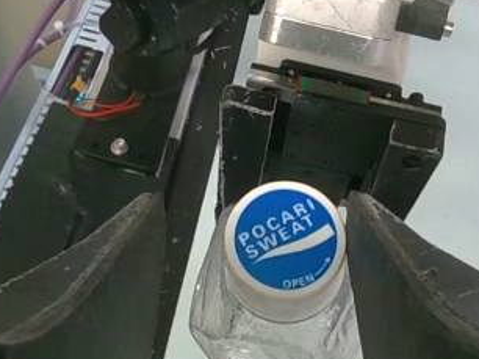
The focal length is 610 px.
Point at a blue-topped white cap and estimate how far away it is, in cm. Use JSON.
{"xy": [285, 234], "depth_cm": 14.5}
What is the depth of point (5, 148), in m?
0.505
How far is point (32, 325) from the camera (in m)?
0.072
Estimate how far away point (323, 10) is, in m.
0.195
